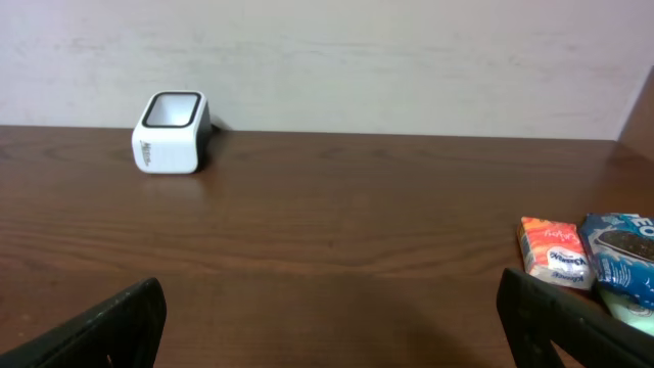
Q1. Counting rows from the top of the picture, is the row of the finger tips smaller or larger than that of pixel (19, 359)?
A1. smaller

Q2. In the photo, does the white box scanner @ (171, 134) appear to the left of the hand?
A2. yes

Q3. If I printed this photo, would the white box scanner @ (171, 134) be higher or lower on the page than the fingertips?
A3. higher

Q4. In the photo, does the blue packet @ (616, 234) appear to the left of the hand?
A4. no

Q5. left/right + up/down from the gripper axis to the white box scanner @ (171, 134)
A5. left: 20.8 cm, then down: 5.4 cm

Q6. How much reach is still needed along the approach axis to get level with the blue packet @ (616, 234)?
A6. ~18.3 cm

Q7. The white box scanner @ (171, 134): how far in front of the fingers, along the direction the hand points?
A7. ~35.7 cm

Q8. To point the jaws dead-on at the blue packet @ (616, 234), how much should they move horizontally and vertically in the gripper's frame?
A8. right: 26.6 cm, then down: 9.6 cm

